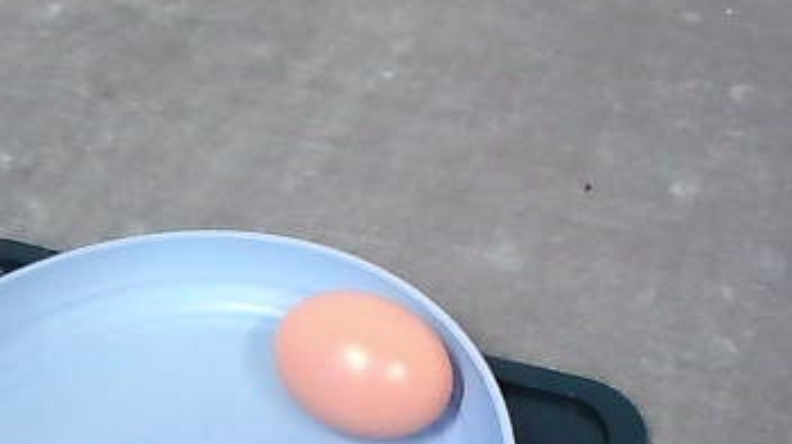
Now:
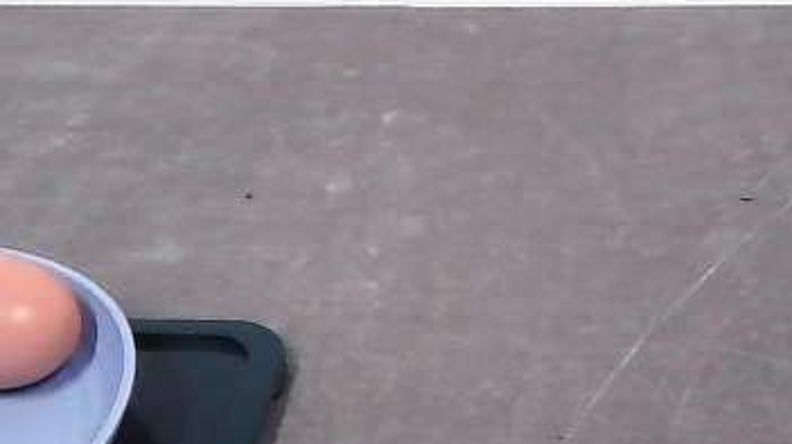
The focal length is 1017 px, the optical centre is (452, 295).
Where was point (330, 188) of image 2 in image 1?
[676, 190]
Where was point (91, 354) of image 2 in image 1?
[455, 413]
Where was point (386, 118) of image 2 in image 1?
[737, 93]
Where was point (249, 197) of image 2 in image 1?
[589, 189]
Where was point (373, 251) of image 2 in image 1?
[729, 294]
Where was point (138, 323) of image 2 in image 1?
[490, 360]
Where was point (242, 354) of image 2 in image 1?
[600, 427]
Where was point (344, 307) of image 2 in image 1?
[699, 371]
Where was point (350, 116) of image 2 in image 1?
[695, 83]
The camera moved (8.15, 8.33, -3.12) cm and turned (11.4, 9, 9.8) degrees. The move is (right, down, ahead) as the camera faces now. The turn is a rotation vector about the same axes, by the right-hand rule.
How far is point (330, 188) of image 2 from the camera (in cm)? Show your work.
In image 1: (676, 190)
Lens distortion: small
With the camera's turn undone = (676, 190) rotated by (-11.4, -9, -9.8) degrees = (509, 370)
Disparity in y = 370 − 188 = 182 px
Pixels from centre = 370 − 295 = 75 px
Depth = (focal length × move down − pixels from centre × move ahead) / disparity = (1017 × 8.33 − 75 × (-3.12)) / 182 = (8471.61 − (-234)) / 182 = 8705.61 / 182 = 47.8 cm
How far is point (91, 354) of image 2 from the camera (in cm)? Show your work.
In image 1: (455, 413)
Lens distortion: small
With the camera's turn undone = (455, 413) rotated by (-11.4, -9, -9.8) degrees = (330, 639)
Disparity in y = 639 − 354 = 285 px
Pixels from centre = 639 − 295 = 344 px
Depth = (focal length × move down − pixels from centre × move ahead) / disparity = (1017 × 8.33 − 344 × (-3.12)) / 285 = (8471.61 − (-1073.28)) / 285 = 9544.89 / 285 = 33.5 cm
